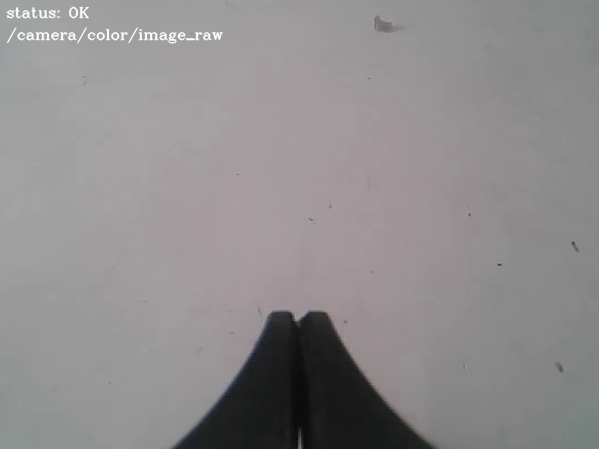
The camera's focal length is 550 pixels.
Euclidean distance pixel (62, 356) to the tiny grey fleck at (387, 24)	370 mm.
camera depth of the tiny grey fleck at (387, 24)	481 mm.
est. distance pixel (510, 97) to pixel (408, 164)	102 mm.
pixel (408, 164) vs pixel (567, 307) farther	Pixel (408, 164).
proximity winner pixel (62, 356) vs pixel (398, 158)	Pixel (62, 356).
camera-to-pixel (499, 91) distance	397 mm.
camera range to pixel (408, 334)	266 mm.
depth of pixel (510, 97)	391 mm.
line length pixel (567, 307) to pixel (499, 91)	186 mm.
